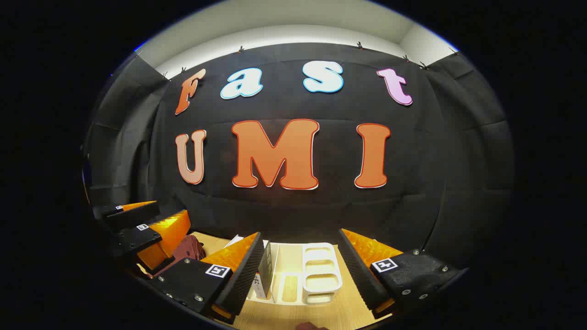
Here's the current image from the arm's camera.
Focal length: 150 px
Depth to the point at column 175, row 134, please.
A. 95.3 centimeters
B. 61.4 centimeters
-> B.
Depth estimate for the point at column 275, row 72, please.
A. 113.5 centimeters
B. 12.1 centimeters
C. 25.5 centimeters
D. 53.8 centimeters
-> D.
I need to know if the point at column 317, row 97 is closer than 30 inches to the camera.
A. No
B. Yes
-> B.
